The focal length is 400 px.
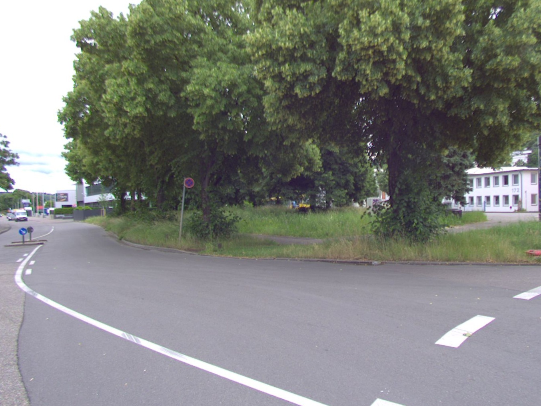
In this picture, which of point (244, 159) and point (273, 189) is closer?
point (244, 159)

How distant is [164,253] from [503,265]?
41.9ft

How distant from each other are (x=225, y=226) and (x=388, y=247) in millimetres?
9038

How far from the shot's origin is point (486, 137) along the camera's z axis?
12.6m

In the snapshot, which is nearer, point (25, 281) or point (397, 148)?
point (25, 281)

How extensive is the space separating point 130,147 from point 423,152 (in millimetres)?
20598

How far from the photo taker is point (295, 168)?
2177 centimetres

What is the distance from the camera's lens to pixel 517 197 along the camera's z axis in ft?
218

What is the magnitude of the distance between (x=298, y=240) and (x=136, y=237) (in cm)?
874

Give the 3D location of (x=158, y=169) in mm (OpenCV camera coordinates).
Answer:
(-6738, -1989, 24759)

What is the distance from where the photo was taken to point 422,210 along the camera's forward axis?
41.7ft

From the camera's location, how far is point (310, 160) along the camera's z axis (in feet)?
65.0

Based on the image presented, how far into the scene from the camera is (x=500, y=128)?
12.1m

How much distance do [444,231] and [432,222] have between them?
26.3 inches

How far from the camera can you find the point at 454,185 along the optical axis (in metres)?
25.8

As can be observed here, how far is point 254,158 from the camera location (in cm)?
1968

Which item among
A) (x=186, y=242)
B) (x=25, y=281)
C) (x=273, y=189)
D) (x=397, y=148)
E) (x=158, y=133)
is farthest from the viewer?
(x=273, y=189)

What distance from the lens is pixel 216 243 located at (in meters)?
17.6

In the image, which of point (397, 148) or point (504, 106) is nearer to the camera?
point (504, 106)

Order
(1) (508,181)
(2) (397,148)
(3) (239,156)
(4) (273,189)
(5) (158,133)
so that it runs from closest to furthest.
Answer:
(2) (397,148), (3) (239,156), (5) (158,133), (4) (273,189), (1) (508,181)

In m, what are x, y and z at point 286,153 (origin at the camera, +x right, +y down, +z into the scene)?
(0.88, -2.67, 22.23)

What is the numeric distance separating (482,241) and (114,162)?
2681 cm

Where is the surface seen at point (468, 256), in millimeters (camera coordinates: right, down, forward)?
(5545, 1459, 10807)
